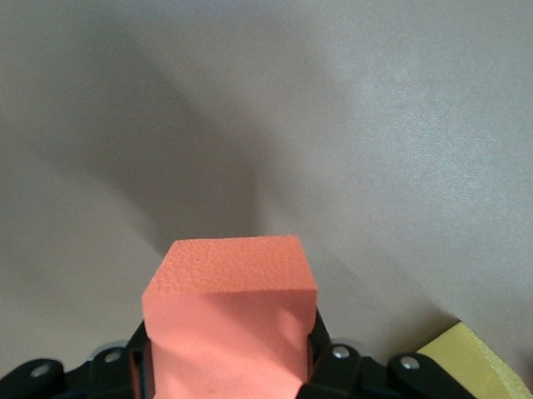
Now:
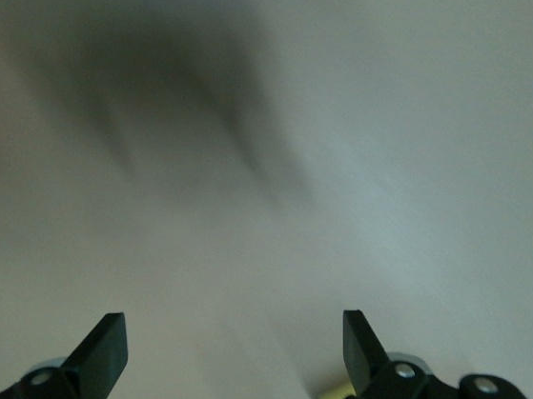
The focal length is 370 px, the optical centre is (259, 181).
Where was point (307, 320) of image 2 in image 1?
[353, 290]
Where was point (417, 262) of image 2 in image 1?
[482, 184]
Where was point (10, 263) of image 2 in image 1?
[3, 296]
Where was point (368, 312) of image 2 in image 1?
[430, 264]
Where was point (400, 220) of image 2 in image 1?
[445, 133]
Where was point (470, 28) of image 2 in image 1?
out of view
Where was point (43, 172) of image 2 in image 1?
[0, 188]
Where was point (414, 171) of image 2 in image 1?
[449, 60]
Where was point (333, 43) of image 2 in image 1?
out of view
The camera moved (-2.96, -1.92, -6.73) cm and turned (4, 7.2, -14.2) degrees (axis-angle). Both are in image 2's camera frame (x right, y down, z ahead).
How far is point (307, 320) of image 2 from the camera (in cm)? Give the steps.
Same point in image 1: (353, 290)
Lens distortion: small
Corrected for the turn = (353, 290) rotated by (-4, -7.2, 14.2) degrees = (274, 330)
Disparity in x = 274 - 307 = -33 px
Pixels from centre = 274 - 259 = 15 px
Depth = (focal length * move right - pixels from centre * move ahead) / disparity = (370 * (-2.96) - 15 * (-6.73)) / (-33) = (-1095.2 - (-100.95)) / (-33) = -994.25 / (-33) = 30.1 cm
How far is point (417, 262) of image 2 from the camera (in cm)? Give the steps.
Same point in image 1: (482, 184)
Lens distortion: small
Corrected for the turn = (482, 184) rotated by (-4, -7.2, 14.2) degrees = (415, 255)
Disparity in y = 255 - 262 = -7 px, too small to triangulate
Estimated depth ~ 28.9 cm
